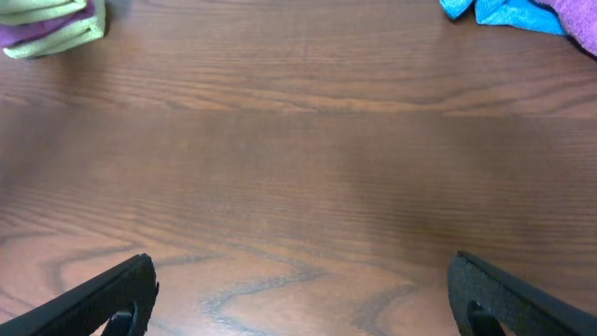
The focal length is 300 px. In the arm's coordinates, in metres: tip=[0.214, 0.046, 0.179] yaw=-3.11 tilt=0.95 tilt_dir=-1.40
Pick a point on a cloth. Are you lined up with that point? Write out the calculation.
Cloth: at (517, 13)
Going straight down, the gripper lands at: (336, 313)
Error right in the picture ~ 0.229 m
Error up in the picture ~ 0.313 m
Picture right, in the arm's axes = (cos(yaw), sin(yaw)) = (cos(-3.11), sin(-3.11)) = (-1.000, -0.032)
Picture up, in the arm's axes = (-sin(yaw), cos(yaw)) = (0.032, -1.000)
Move = error right * picture right + error up * picture up = 0.229 * (-1.000, -0.032) + 0.313 * (0.032, -1.000) = (-0.219, -0.320) m
New position = tip + move = (0.214, 0.046) + (-0.219, -0.320) = (-0.005, -0.274) m
Length of the move = sqrt((-0.219)**2 + (-0.320)**2) = 0.388 m
Lined up (within 0.02 m)? 0.388 >= 0.02, so no
